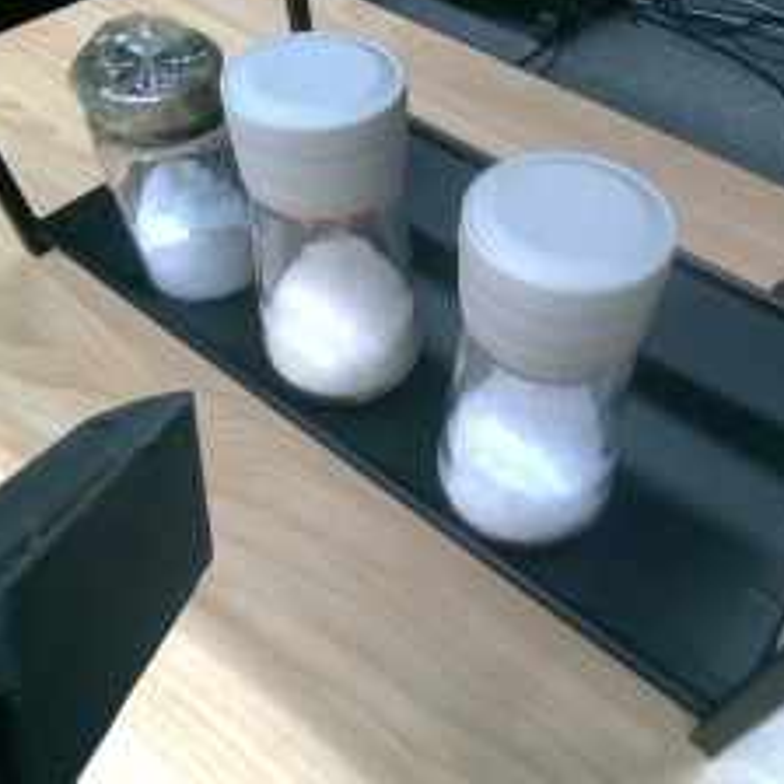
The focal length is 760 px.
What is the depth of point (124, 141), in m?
0.29
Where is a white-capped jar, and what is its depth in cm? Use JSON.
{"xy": [316, 82], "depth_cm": 23.6}
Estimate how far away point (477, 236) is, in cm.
19.8
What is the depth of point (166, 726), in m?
0.26
